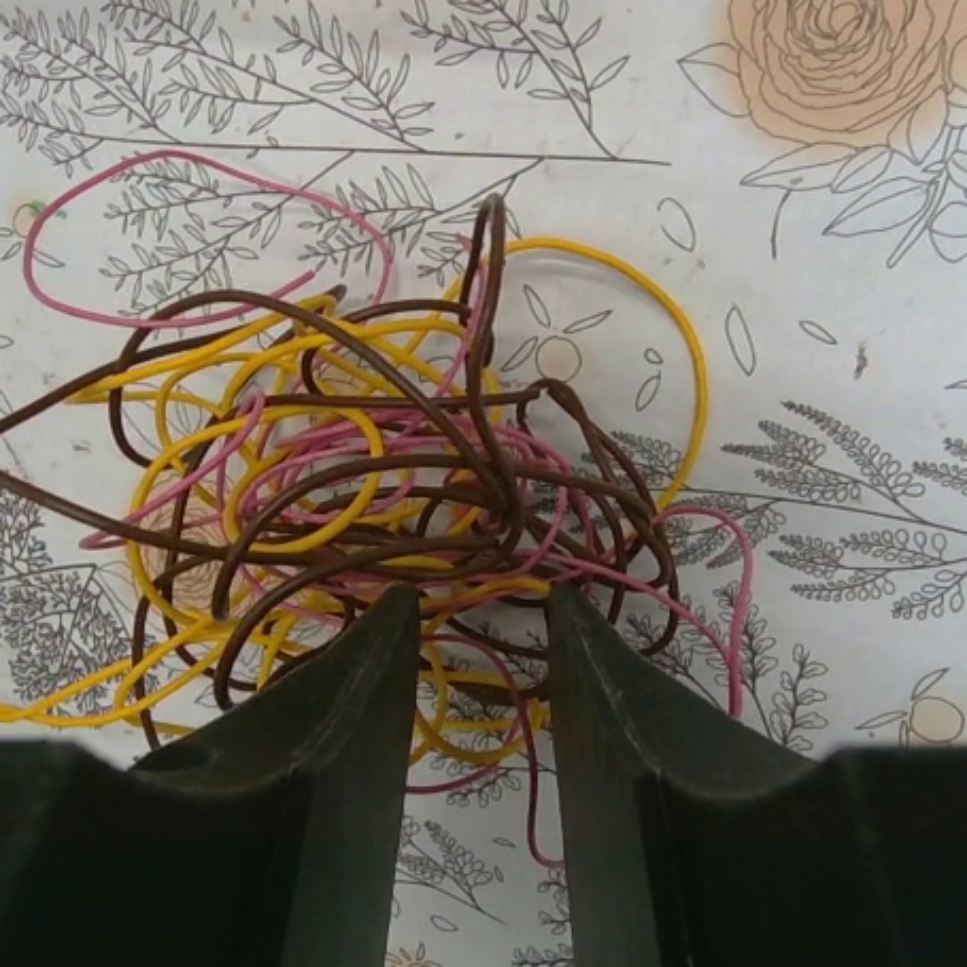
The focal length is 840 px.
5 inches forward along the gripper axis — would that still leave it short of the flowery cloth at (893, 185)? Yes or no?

No.

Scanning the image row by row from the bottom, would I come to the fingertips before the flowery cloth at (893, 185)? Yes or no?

Yes.

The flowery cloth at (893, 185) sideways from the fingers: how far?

7.2 centimeters right.

